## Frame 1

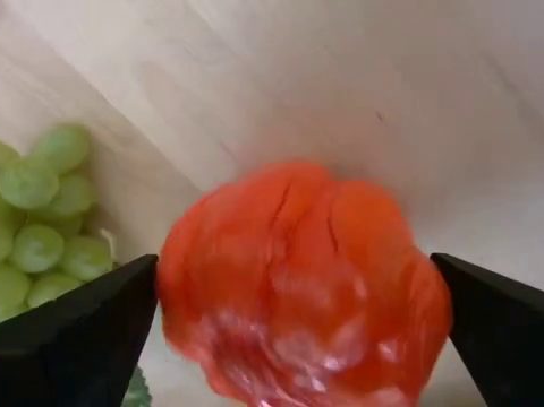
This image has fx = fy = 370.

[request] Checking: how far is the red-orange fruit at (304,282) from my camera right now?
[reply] I'd say 8 centimeters.
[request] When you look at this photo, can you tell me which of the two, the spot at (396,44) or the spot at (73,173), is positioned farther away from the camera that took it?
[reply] The spot at (73,173), by depth.
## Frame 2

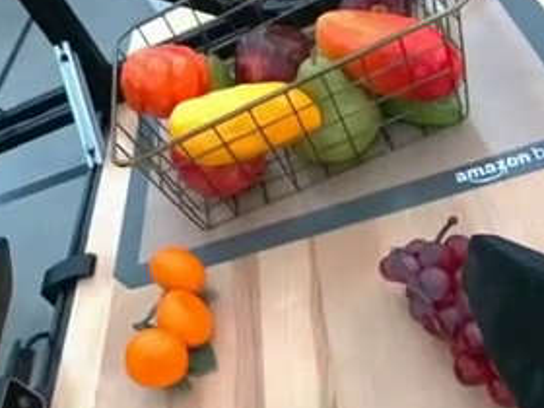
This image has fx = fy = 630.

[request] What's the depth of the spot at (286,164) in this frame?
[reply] I'd estimate 57 centimeters.
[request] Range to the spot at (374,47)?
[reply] 43 centimeters.
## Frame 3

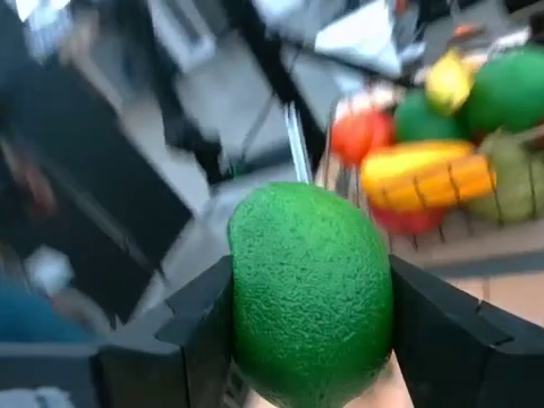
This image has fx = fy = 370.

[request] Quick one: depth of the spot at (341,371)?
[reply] Around 8 centimeters.
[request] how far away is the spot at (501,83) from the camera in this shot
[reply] About 30 centimeters from the camera.
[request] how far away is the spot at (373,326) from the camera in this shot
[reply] 9 centimeters or so.
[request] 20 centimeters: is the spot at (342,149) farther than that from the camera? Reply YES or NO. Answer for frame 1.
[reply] NO
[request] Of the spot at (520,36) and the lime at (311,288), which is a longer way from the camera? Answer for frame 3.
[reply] Looks like the spot at (520,36).
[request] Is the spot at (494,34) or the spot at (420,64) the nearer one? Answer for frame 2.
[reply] The spot at (420,64), it seems.
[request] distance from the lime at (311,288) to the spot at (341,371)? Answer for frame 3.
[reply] I'd say 2 centimeters.
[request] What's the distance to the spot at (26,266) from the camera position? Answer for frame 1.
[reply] Looks like 12 centimeters.
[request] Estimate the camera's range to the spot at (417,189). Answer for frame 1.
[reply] Estimated at 11 centimeters.
